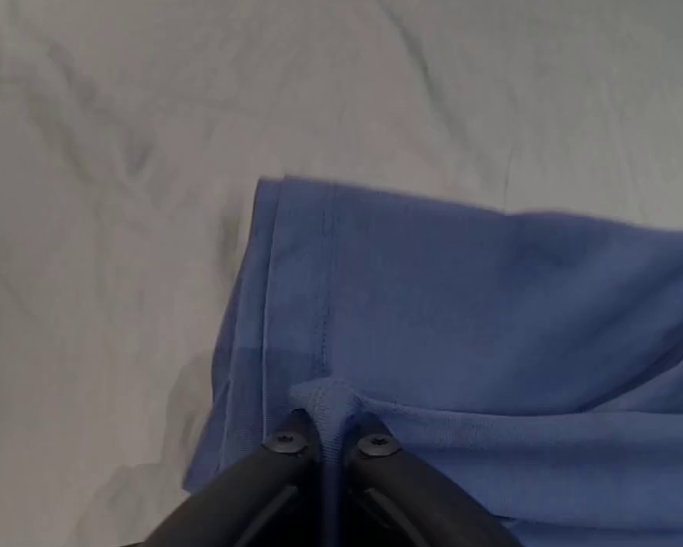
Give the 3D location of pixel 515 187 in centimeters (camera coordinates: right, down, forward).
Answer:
(8.1, -3.9, 19.2)

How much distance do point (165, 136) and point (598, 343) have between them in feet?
0.674

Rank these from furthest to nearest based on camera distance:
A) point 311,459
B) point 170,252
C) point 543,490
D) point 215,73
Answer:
1. point 215,73
2. point 170,252
3. point 543,490
4. point 311,459

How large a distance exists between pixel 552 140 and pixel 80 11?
31.6 centimetres

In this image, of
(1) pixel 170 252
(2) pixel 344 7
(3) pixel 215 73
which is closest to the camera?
(1) pixel 170 252

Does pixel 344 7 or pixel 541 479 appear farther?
pixel 344 7

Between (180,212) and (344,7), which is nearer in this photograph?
(180,212)

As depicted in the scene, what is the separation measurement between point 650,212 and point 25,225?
0.302 m

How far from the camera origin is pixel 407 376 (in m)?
0.140

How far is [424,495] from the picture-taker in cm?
7.3

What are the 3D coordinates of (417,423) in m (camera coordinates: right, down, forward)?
(0.023, 0.047, 0.132)

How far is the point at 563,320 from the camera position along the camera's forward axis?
15.6 cm

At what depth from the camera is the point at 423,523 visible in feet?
0.218

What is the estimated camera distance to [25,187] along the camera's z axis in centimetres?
16.2

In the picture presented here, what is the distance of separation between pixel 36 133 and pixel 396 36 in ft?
0.704

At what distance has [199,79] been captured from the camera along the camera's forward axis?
0.676ft

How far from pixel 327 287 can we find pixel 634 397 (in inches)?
5.07

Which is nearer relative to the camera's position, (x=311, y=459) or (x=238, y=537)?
(x=238, y=537)

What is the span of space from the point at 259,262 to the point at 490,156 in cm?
12.4

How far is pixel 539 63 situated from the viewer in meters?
0.254

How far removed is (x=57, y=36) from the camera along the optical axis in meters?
0.216

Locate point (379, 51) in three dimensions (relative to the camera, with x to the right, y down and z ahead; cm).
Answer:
(2.3, -12.9, 23.4)

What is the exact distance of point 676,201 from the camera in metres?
0.206
